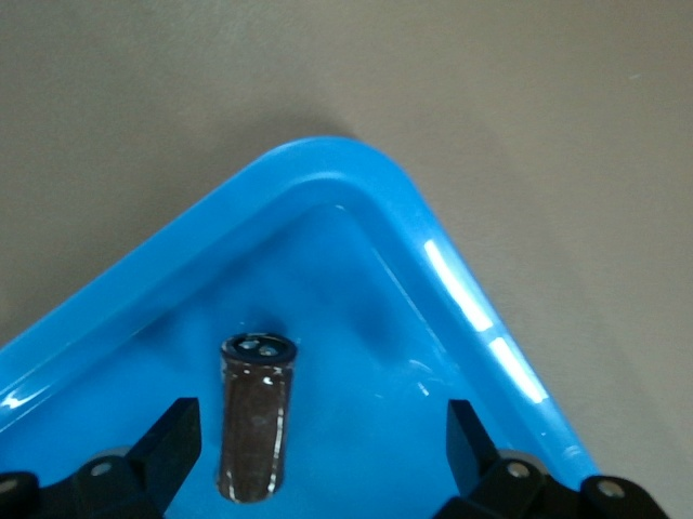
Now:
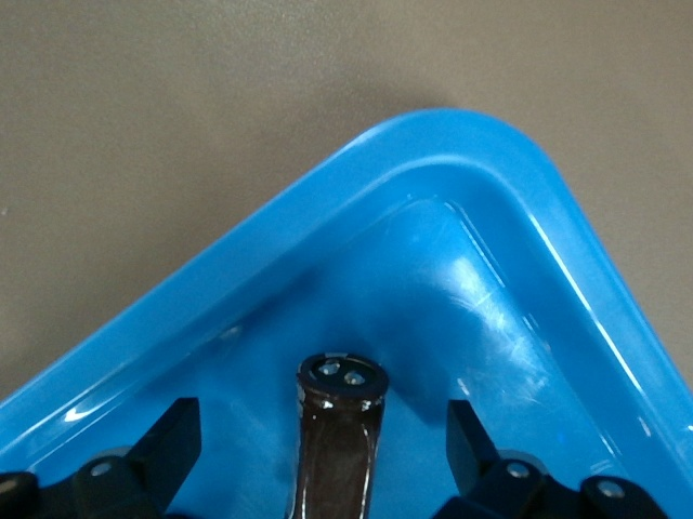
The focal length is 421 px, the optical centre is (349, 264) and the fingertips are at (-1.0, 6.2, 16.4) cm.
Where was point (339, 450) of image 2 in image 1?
[255, 408]
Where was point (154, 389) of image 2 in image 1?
[98, 367]
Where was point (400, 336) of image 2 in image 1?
[309, 316]
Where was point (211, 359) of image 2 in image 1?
[150, 337]
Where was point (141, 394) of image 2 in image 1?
[86, 373]
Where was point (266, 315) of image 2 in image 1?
[198, 298]
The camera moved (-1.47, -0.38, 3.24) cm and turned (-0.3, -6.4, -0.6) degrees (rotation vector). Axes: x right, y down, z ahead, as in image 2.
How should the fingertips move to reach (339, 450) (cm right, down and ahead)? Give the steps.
In image 1: (255, 408)
Lens distortion: small
Without the rotation = (255, 408) rotated by (0.3, 6.4, 0.6) degrees = (302, 402)
Parallax in y = 402 - 450 = -48 px
Pixels from centre = 402 - 264 = 138 px
Depth = (focal length * move down - pixels from centre * move ahead) / parallax = (421 * (-0.38) - 138 * 3.24) / (-48) = (-159.98 - 447.12) / (-48) = -607.1 / (-48) = 12.6 cm
Right of the camera = (x - centre x) * depth / focal length = (339 - 349) * 12.6 / 421 = -0.3 cm
Down from the camera = (y - centre y) * depth / focal length = (450 - 264) * 12.6 / 421 = 5.6 cm
Offset = (right, down, depth) - fingertips = (-0.3, 5.6, 12.6) - (-1.0, 6.2, 16.4) = (0.7, -0.6, -3.8) cm
If I closed now, would that point be between the fingertips? maybe
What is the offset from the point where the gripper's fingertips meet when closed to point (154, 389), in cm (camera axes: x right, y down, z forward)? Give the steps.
In image 1: (98, 367)
Lens distortion: small
Without the rotation = (98, 367) rotated by (0.3, 6.4, 0.6) degrees = (157, 357)
Parallax in y = 357 - 389 = -32 px
Pixels from centre = 357 - 264 = 93 px
Depth = (focal length * move down - pixels from centre * move ahead) / parallax = (421 * (-0.38) - 93 * 3.24) / (-32) = (-159.98 - 301.32) / (-32) = -461.3 / (-32) = 14.4 cm
Right of the camera = (x - centre x) * depth / focal length = (154 - 349) * 14.4 / 421 = -6.7 cm
Down from the camera = (y - centre y) * depth / focal length = (389 - 264) * 14.4 / 421 = 4.3 cm
Offset = (right, down, depth) - fingertips = (-6.7, 4.3, 14.4) - (-1.0, 6.2, 16.4) = (-5.7, -1.9, -2.0) cm
If I closed now, would that point be between the fingertips? no
